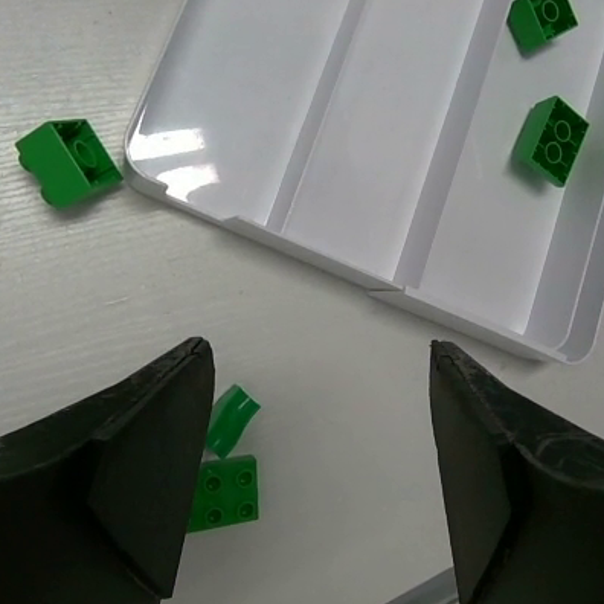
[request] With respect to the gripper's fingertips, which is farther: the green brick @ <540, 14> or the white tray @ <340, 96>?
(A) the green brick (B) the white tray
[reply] A
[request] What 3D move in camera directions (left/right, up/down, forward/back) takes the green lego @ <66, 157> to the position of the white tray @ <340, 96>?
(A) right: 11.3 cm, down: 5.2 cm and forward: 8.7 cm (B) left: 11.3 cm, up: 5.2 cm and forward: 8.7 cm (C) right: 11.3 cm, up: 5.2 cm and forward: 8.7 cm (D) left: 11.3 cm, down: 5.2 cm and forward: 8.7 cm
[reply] C
